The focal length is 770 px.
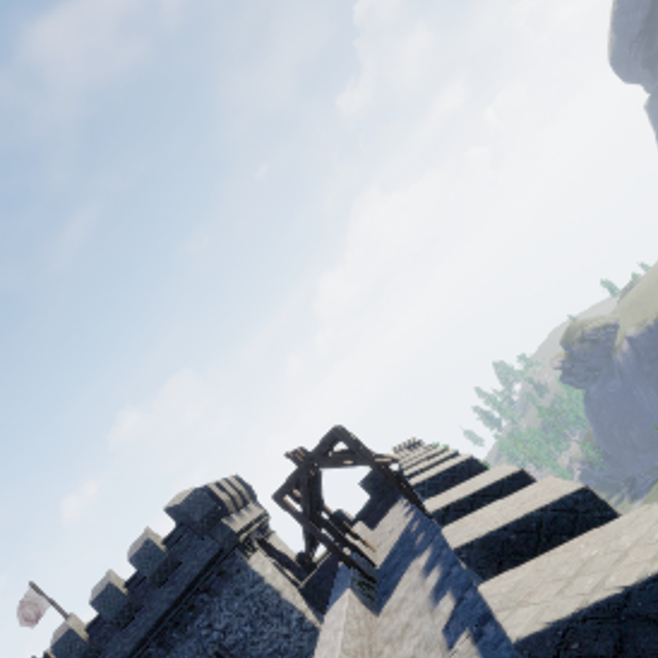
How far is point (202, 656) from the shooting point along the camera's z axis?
111 feet

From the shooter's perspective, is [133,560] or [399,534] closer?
[399,534]

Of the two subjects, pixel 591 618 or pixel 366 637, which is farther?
pixel 366 637

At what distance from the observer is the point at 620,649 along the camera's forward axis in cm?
368

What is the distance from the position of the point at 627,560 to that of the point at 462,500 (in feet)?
18.5

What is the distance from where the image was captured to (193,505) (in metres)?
34.1

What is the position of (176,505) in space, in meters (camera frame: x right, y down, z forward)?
(-6.64, 7.92, 33.91)

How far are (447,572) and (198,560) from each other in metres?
19.9

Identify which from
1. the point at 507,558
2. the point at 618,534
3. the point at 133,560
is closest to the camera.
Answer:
the point at 618,534

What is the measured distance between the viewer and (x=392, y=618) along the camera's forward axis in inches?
713

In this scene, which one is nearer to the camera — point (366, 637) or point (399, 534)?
point (366, 637)

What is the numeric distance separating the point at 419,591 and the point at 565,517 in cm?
1189

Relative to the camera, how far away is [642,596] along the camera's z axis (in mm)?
3704

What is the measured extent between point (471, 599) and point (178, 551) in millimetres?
23285

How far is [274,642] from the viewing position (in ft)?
111

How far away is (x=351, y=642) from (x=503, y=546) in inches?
404

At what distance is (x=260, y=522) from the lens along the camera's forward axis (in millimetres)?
41378

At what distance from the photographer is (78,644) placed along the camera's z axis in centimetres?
3330

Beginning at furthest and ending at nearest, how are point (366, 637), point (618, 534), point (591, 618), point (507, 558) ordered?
1. point (366, 637)
2. point (507, 558)
3. point (618, 534)
4. point (591, 618)

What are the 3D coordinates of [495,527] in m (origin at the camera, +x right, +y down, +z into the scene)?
(1.50, 1.79, 6.72)

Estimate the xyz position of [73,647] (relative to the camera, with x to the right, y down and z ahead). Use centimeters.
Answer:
(-1101, 1393, 3331)

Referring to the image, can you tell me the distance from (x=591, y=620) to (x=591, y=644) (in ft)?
0.38

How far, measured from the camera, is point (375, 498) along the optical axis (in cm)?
4060
